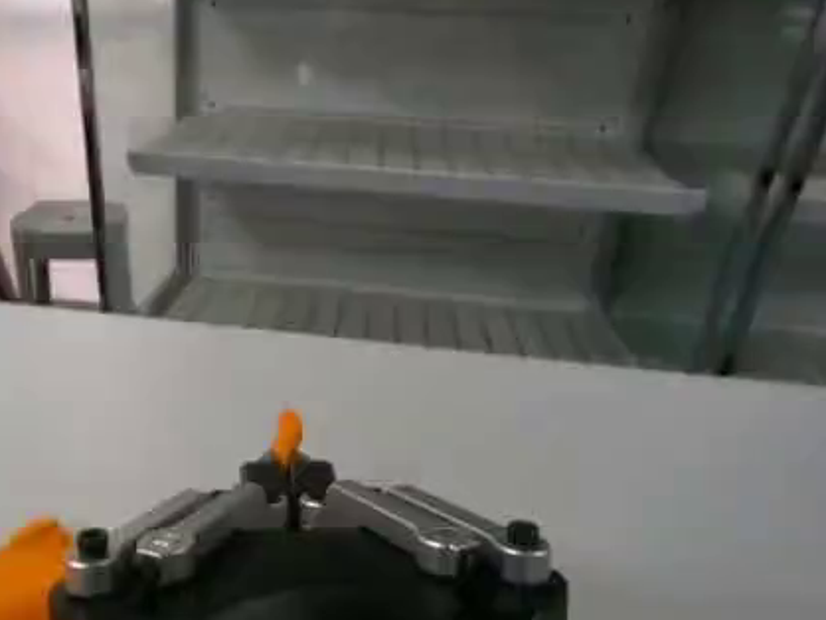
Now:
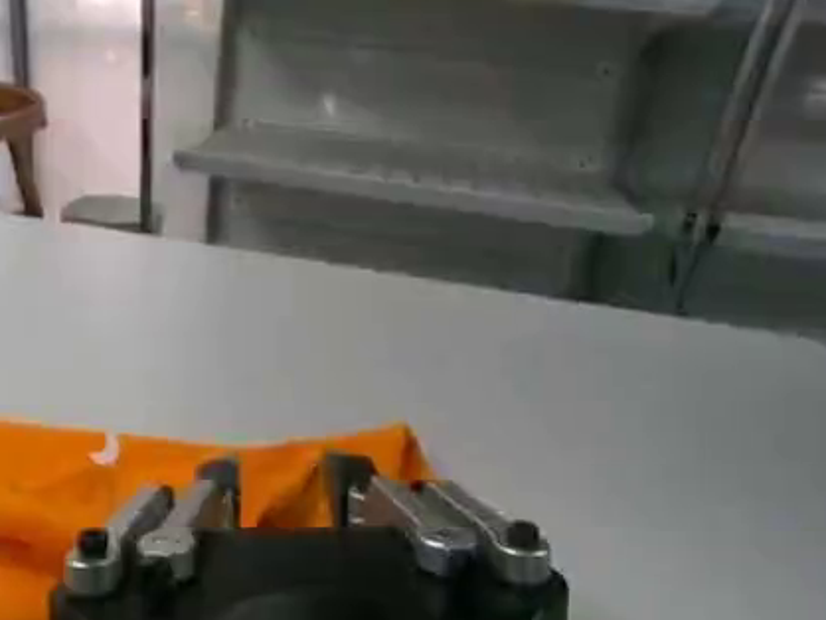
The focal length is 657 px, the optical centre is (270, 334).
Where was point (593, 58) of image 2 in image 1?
[613, 4]
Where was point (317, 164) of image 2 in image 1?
[299, 155]
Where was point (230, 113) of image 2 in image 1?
[193, 98]
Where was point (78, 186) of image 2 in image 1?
[30, 192]
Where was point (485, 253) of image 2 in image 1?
[496, 239]
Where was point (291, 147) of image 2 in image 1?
[267, 134]
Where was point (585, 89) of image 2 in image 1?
[605, 42]
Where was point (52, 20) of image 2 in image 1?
out of view
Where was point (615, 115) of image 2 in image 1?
[640, 70]
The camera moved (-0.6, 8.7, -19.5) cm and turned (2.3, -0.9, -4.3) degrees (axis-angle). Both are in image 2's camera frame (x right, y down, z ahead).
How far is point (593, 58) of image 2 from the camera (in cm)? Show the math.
In image 1: (613, 4)
Lens distortion: small
Corrected for the turn = (613, 4) rotated by (-2.3, 0.9, 4.3) degrees = (642, 60)
Parallax in x = 642 - 593 = 49 px
Pixels from centre = 642 - 270 = 372 px
Depth = (focal length · move right - pixels from centre · move ahead) / parallax = (657 · (-0.6) - 372 · (-19.5)) / 49 = (-394.2 - (-7254)) / 49 = 6859.8 / 49 = 140.0 cm
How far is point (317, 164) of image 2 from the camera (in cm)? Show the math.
In image 1: (299, 155)
Lens distortion: small
Corrected for the turn = (299, 155) rotated by (-2.3, 0.9, 4.3) degrees = (321, 186)
Parallax in y = 186 - 164 = 22 px
Pixels from centre = 186 - 334 = -148 px
Depth = (focal length · move down - pixels from centre · move ahead) / parallax = (657 · 8.7 - (-148) · (-19.5)) / 22 = (5715.9 - 2886) / 22 = 2829.9 / 22 = 128.6 cm
